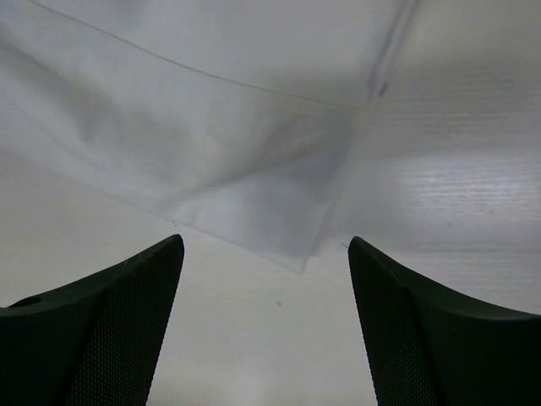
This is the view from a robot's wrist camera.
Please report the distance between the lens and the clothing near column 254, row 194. ~20.6 cm
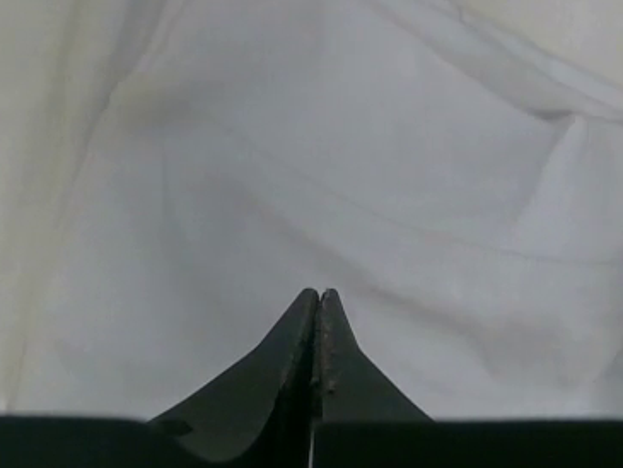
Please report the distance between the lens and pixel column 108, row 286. ~23.3 cm
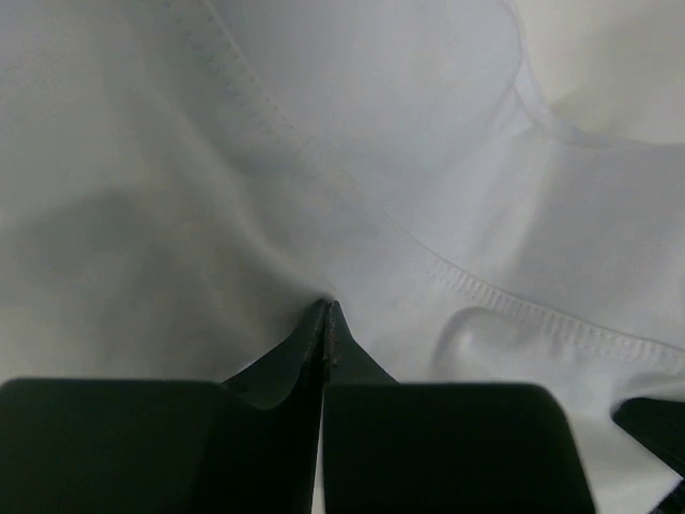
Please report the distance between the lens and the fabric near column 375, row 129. ~14.1 cm
